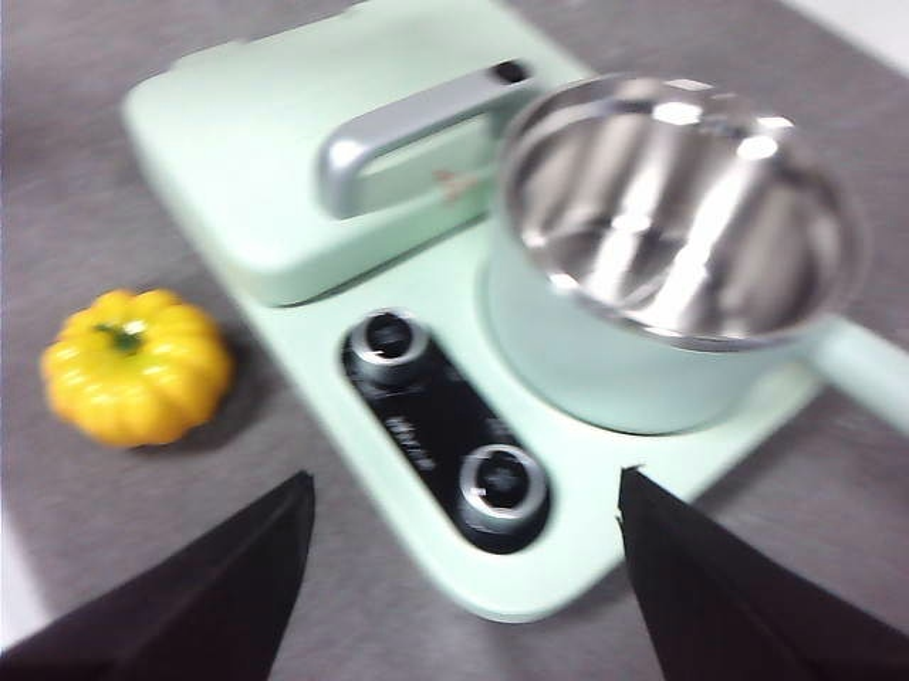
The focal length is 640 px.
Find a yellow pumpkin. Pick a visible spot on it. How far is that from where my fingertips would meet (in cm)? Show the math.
Where the fingertips would meet: at (470, 491), depth: about 12.3 cm
Yellow pumpkin: at (137, 369), depth: about 30.6 cm
Forward = object depth - fingertip depth = 30.6 - 12.3 = 18.3 cm
Right of the fingertips: about -15.7 cm
Down from the fingertips: about -1.5 cm
Straight-line distance = sqrt(forward^2 + right^2 + down^2) = sqrt(18.3^2 + (-15.7)^2 + (-1.5)^2) = 24.2 cm
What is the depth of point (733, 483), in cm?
35.8
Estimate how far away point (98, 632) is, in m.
0.07
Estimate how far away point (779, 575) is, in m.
0.08
